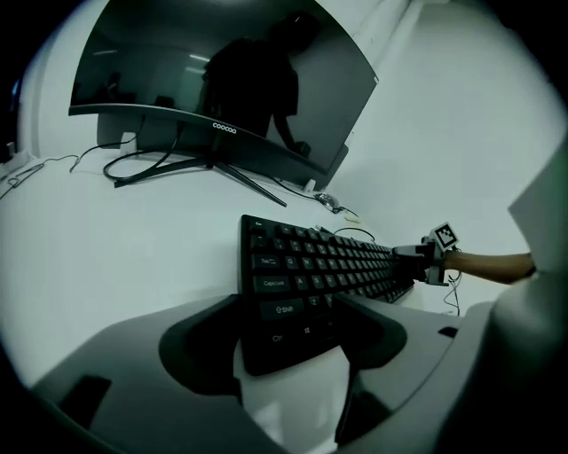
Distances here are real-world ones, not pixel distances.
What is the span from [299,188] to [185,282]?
51.0cm

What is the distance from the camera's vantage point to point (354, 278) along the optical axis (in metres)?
0.137

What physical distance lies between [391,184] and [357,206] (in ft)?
0.724

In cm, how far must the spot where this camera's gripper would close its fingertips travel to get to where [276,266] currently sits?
2.7

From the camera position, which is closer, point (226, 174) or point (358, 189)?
point (226, 174)

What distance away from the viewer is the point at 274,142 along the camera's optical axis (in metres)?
0.261

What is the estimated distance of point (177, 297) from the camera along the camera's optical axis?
0.085 m

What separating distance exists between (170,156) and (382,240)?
0.856 meters

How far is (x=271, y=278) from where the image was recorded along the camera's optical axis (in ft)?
0.347

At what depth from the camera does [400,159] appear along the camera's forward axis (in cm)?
52.4

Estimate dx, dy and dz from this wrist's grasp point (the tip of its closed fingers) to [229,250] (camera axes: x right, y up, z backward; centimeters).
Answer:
(-7.5, 2.7, -4.0)

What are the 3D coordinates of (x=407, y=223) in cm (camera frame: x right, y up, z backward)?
(59.1, 2.2, -52.4)

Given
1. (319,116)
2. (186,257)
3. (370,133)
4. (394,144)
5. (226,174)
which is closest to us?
(186,257)

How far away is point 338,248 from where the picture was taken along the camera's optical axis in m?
0.149

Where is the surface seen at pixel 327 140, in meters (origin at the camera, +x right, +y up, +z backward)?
(0.112, 0.238, -0.317)

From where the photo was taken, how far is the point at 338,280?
0.125 metres

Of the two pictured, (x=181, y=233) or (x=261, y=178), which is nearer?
(x=181, y=233)

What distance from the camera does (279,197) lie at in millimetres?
354

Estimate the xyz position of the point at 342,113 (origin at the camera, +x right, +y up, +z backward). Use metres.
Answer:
(0.146, 0.302, -0.275)

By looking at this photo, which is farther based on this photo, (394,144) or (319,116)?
(394,144)

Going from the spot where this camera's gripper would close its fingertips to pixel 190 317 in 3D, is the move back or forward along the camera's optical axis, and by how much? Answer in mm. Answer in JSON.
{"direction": "back", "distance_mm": 56}

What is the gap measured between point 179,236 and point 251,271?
0.321 ft

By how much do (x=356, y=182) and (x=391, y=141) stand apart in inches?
12.29

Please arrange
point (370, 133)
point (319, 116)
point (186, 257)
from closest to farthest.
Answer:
1. point (186, 257)
2. point (319, 116)
3. point (370, 133)

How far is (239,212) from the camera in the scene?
0.218 metres

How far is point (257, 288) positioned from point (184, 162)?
28.3cm

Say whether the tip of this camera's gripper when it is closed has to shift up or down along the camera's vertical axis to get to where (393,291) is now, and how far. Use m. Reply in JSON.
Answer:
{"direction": "down", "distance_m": 0.042}
